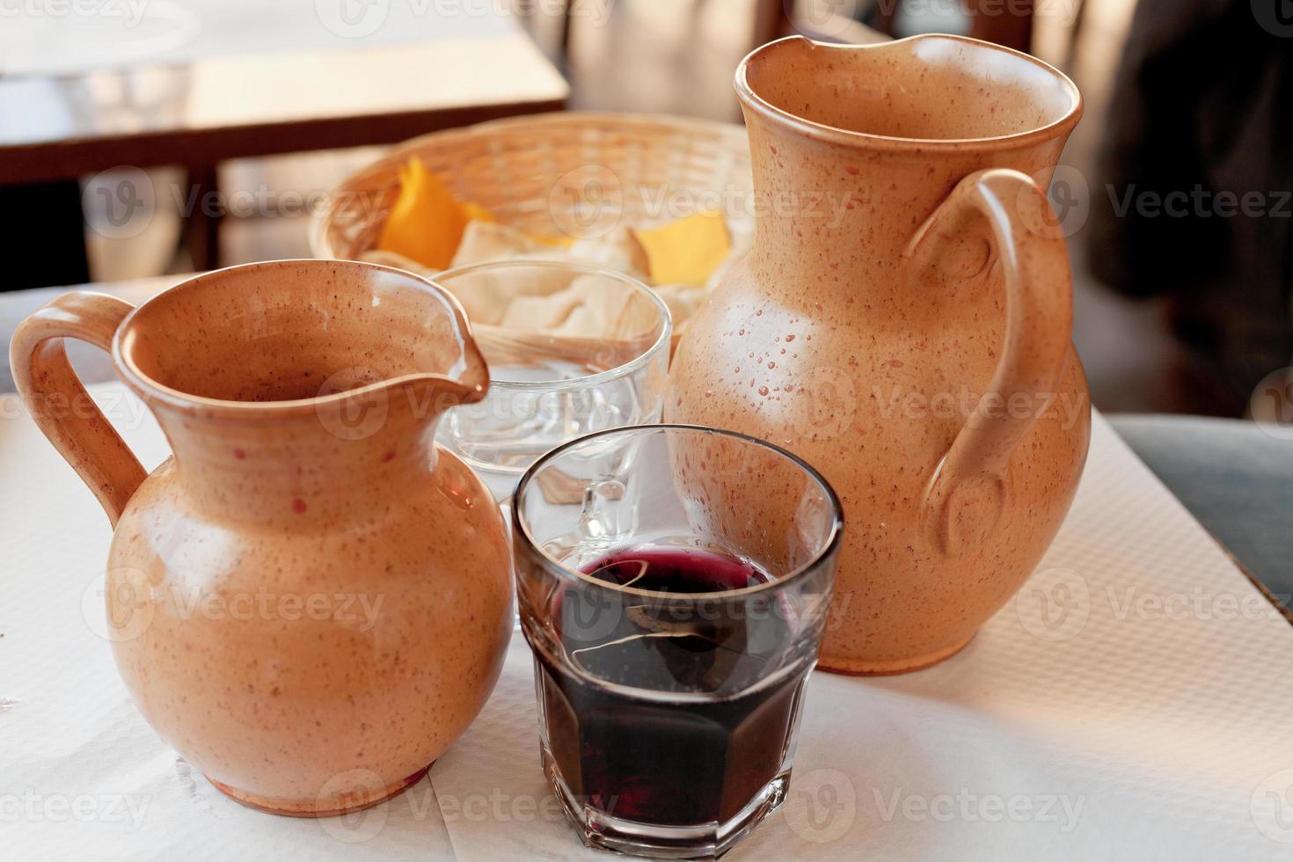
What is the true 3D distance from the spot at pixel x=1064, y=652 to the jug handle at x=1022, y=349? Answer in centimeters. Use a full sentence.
The Euclidean distance from the spot at pixel x=1064, y=652 to the jug handle at x=1022, y=349 measures 15.3 centimeters.
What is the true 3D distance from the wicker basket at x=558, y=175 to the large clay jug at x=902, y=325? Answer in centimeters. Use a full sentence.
The Euclidean distance from the wicker basket at x=558, y=175 to the large clay jug at x=902, y=325 measures 41.8 centimeters.
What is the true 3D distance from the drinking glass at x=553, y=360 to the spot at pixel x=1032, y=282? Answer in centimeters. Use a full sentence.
The Euclidean distance from the drinking glass at x=553, y=360 to the spot at pixel x=1032, y=282 measures 22.7 centimeters.
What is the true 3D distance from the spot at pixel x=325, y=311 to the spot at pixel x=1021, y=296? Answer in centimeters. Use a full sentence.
The Euclidean distance from the spot at pixel x=325, y=311 to the spot at pixel x=1021, y=296 measures 19.4 centimeters.
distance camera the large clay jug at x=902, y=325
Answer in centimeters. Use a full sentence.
The camera is separated from the large clay jug at x=902, y=325 by 54.3 centimeters.
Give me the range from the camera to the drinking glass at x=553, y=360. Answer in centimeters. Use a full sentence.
The distance between the lens and the drinking glass at x=553, y=360 is 66.9 centimeters.
